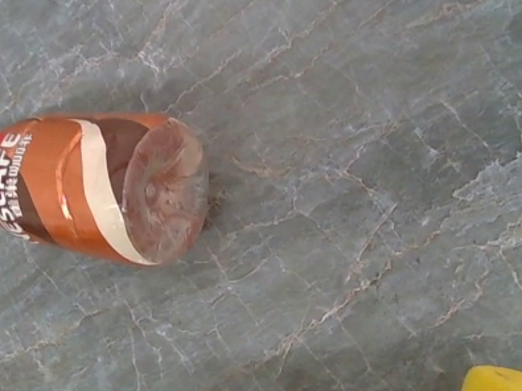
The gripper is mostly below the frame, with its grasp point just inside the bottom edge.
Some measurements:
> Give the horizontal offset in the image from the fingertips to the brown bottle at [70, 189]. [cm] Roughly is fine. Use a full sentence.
The lateral move that lines the hand up with the brown bottle at [70, 189] is 5 centimetres to the left.
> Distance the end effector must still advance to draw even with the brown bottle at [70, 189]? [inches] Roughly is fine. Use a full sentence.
Ignoring sideways offset, the brown bottle at [70, 189] is ahead of the fingertips along the gripper's pointing direction by 4 inches.
